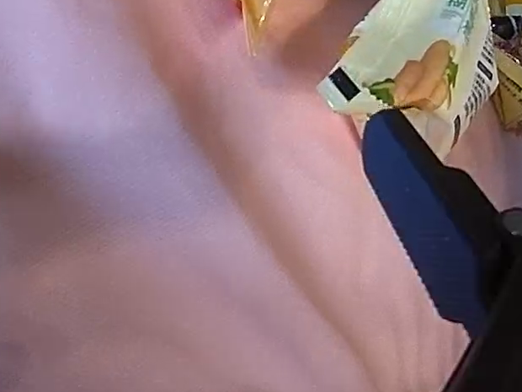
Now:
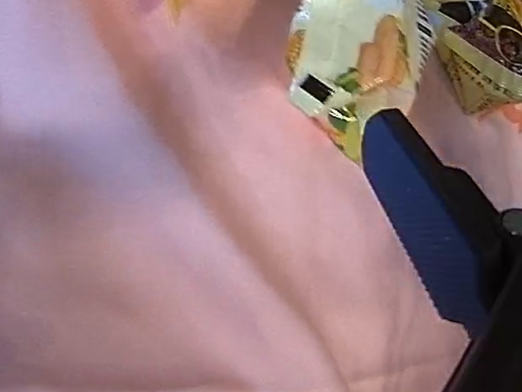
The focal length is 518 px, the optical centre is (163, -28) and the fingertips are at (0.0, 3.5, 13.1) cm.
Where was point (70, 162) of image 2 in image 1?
[109, 185]
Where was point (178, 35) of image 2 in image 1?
[247, 62]
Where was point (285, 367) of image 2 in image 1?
[328, 391]
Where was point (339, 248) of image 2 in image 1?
[385, 270]
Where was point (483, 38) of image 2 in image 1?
out of view
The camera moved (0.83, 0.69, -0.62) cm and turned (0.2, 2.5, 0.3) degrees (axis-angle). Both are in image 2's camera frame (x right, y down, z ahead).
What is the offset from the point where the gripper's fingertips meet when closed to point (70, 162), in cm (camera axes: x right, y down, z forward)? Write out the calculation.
In image 1: (109, 185)
Lens distortion: too large to triangulate
Depth ≈ 13.1 cm
Right of the camera ≈ -2.5 cm
Down from the camera ≈ 5.1 cm
From the fingertips = (right, down, depth) − fingertips = (-2.5, 5.1, 13.1) − (0.0, 3.5, 13.1) = (-2.5, 1.6, 0.0) cm
Between the fingers? maybe
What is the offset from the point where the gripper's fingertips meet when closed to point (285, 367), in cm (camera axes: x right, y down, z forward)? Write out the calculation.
In image 1: (328, 391)
Lens distortion: too large to triangulate
Depth ≈ 12.5 cm
Right of the camera ≈ 3.9 cm
Down from the camera ≈ 12.5 cm
From the fingertips = (right, down, depth) − fingertips = (3.9, 12.5, 12.5) − (0.0, 3.5, 13.1) = (3.9, 9.0, -0.6) cm
Between the fingers? no
